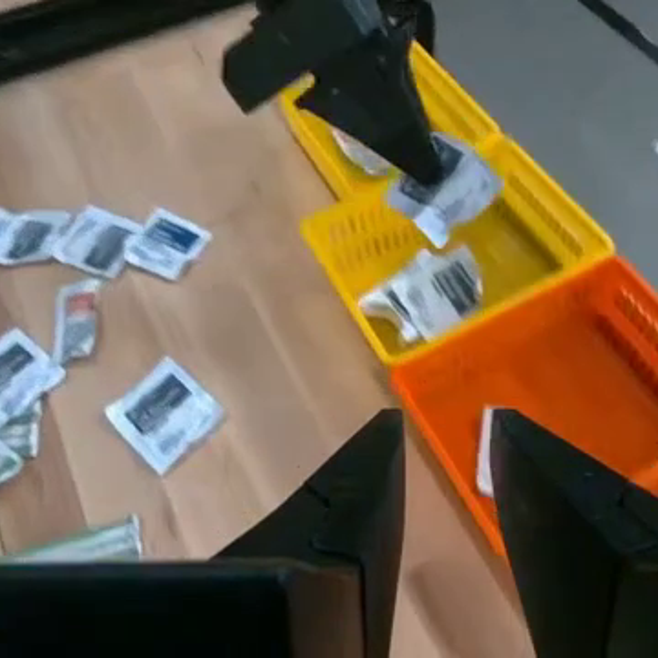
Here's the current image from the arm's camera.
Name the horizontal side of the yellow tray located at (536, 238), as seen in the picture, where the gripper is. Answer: Left.
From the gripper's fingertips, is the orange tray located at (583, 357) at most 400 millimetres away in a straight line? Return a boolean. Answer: True
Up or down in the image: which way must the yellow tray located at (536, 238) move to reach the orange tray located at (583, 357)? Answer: Down.
